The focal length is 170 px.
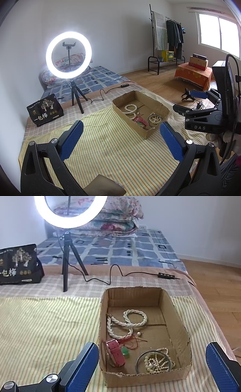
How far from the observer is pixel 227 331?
840 millimetres

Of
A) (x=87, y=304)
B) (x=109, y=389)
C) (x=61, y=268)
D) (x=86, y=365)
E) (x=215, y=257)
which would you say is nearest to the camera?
(x=86, y=365)

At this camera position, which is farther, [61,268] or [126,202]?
[126,202]

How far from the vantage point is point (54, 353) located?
34.6cm

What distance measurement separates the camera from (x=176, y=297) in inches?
20.85

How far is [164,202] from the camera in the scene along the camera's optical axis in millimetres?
1500

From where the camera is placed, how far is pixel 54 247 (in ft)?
3.410

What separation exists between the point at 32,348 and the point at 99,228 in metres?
1.086

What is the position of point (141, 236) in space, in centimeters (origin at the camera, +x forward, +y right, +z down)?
(133.2, 16.2, -48.2)

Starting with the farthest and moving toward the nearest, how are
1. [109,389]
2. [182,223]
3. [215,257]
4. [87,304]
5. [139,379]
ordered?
1. [215,257]
2. [182,223]
3. [87,304]
4. [109,389]
5. [139,379]

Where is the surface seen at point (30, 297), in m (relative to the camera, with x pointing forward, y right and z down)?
(0.516, -0.314, 0.011)

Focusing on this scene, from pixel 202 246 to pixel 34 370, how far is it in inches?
76.19

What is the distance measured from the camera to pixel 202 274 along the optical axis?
150.4cm

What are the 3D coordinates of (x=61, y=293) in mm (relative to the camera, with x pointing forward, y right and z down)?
(555, -206, -3)

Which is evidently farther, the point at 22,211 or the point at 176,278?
the point at 22,211

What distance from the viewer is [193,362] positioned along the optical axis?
0.325 m

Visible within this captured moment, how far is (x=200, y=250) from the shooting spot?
1.735 metres

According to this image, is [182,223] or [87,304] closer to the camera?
[87,304]

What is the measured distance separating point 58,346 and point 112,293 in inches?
8.06

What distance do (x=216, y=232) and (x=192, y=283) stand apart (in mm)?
1351

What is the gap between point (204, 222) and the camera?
60.95 inches

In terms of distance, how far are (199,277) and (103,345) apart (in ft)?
4.507

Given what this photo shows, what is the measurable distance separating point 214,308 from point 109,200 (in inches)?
43.28
